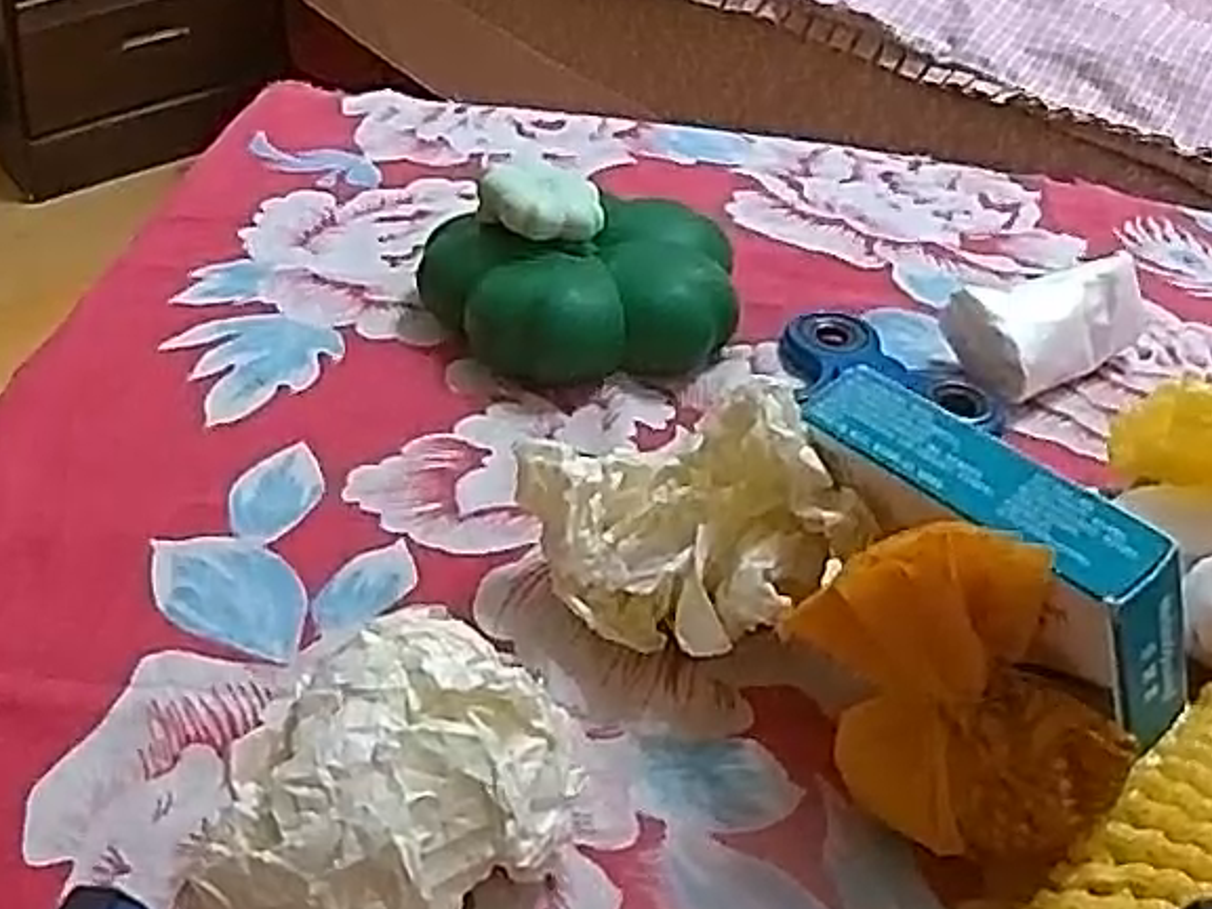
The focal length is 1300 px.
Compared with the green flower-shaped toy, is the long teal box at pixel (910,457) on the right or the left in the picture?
right
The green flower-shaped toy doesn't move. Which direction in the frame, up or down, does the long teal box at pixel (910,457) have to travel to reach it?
up
